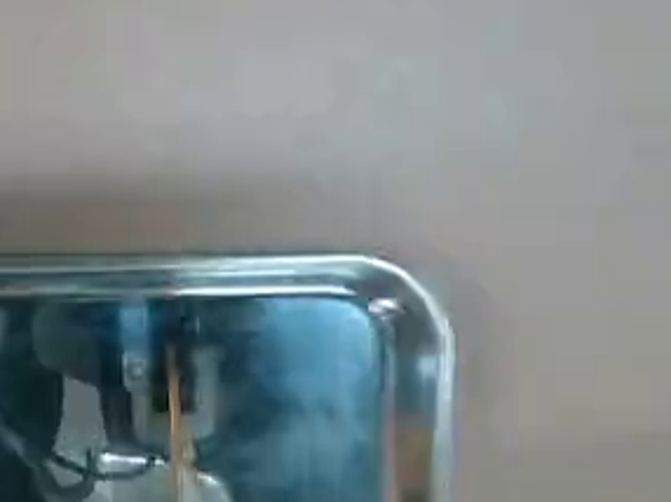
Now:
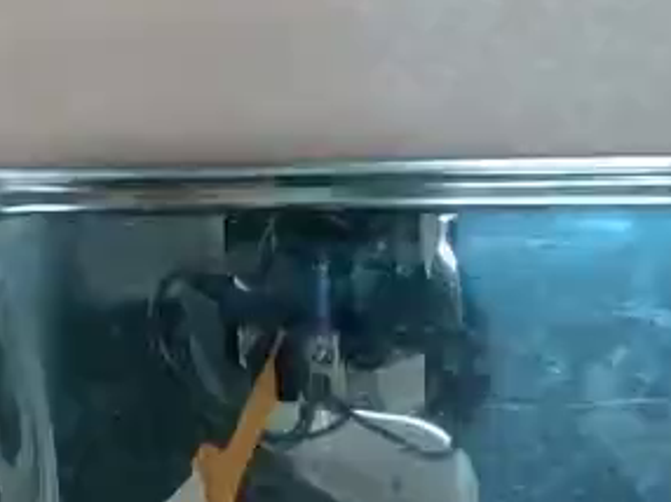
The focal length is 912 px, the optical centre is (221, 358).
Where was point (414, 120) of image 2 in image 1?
out of view
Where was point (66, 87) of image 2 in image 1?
out of view
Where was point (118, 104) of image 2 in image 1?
out of view
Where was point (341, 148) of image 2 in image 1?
out of view
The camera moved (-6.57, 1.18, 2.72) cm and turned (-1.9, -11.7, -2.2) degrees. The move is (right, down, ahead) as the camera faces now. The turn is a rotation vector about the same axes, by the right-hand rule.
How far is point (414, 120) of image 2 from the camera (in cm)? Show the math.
Same point in image 1: out of view, so can't triangulate
Depth ≈ 22.7 cm
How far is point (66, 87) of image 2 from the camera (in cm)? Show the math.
Same point in image 1: out of view, so can't triangulate
Depth ≈ 23.8 cm
